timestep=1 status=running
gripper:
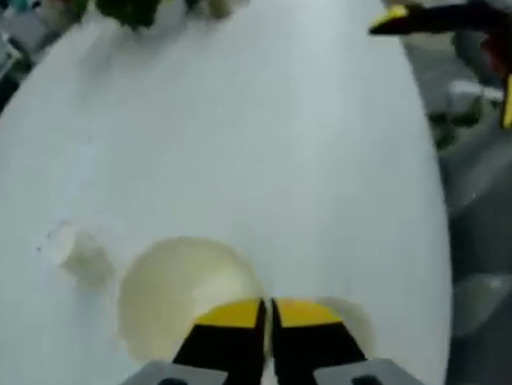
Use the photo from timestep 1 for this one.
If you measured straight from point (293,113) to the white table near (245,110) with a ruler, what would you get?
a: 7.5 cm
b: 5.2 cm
a
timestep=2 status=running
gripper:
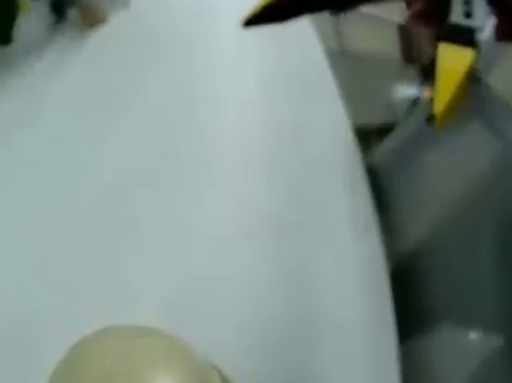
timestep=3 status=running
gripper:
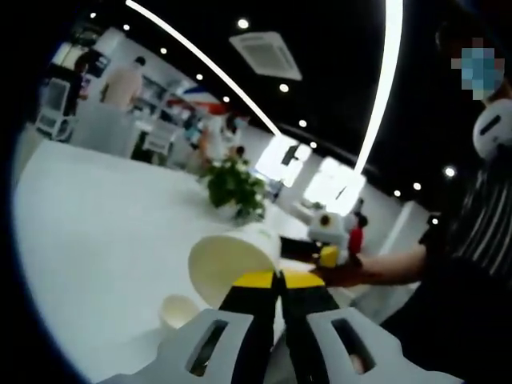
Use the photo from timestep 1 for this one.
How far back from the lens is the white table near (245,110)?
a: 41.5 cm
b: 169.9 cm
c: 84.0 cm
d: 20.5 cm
a
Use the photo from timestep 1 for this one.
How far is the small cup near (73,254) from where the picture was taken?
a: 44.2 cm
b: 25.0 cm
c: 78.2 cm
b
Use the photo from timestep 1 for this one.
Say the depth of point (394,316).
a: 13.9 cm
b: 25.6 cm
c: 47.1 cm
b
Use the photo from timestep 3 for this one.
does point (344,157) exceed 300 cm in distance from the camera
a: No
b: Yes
b
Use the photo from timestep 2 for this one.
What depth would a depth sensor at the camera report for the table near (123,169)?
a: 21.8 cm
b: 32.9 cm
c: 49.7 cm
b
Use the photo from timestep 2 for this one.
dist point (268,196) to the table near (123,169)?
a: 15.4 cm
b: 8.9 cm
a
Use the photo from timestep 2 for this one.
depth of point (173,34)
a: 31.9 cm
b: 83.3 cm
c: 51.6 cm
c
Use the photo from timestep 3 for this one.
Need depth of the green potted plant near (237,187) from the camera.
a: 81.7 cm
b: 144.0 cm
a
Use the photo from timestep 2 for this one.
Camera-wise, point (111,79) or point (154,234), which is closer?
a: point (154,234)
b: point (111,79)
a
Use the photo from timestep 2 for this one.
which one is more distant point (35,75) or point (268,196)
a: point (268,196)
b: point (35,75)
b
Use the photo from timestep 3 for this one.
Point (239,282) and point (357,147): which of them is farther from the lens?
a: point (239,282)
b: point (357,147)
b
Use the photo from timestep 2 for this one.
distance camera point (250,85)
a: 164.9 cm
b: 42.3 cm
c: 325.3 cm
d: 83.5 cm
b
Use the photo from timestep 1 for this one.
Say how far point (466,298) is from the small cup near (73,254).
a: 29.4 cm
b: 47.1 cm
b
